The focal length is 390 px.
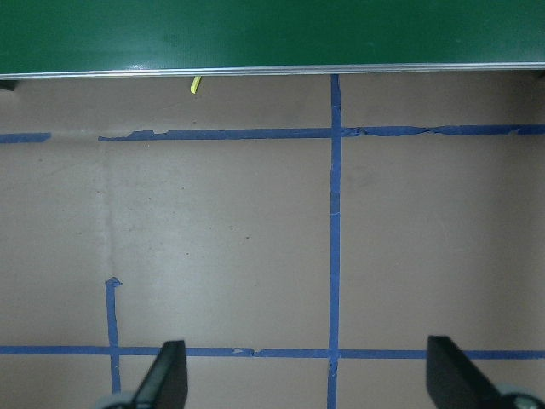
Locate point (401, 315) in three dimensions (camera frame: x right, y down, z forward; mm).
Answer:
(138, 123, 432)

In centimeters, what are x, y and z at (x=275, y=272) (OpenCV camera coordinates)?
(-0.1, 7.5, 43.2)

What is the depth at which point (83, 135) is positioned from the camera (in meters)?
0.423

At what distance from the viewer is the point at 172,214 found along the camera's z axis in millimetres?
429

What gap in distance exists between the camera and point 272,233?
42.7cm

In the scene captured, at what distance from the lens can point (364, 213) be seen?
1.377 ft

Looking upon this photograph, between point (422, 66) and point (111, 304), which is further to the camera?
point (111, 304)

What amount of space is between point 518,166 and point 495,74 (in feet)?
0.319

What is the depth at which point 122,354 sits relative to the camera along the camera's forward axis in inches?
17.82

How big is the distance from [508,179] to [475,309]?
0.144 meters

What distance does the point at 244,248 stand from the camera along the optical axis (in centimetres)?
43.0

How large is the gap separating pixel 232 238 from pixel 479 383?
0.335 m

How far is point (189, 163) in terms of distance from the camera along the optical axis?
1.383ft

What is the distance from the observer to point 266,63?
33.2 centimetres

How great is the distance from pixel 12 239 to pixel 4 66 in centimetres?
19.7

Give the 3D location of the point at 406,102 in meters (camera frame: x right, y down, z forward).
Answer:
(0.134, -0.104, 0.404)

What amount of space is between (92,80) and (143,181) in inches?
4.64

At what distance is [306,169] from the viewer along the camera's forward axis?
16.41 inches

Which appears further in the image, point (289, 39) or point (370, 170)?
point (370, 170)

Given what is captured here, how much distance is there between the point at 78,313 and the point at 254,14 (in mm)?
370
